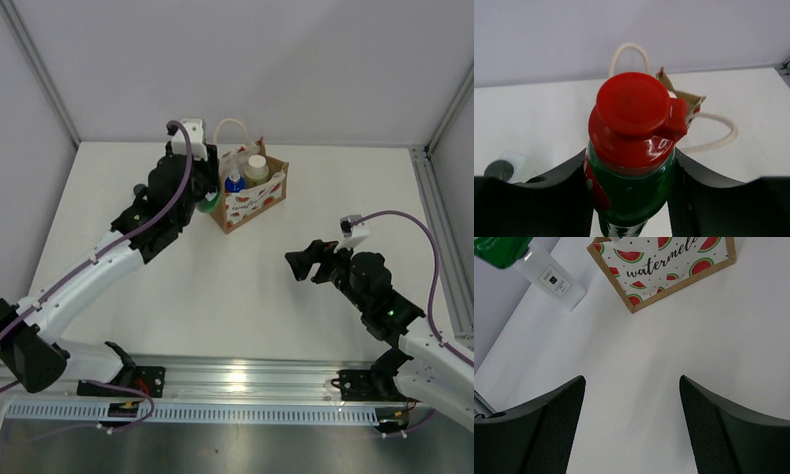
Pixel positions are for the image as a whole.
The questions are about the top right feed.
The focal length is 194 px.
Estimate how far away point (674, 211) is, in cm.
10.2
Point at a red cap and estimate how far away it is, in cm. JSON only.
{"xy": [632, 148], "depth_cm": 7.0}
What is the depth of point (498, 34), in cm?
46.0
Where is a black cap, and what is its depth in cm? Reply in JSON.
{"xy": [509, 166], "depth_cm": 28.6}
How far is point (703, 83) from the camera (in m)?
0.64
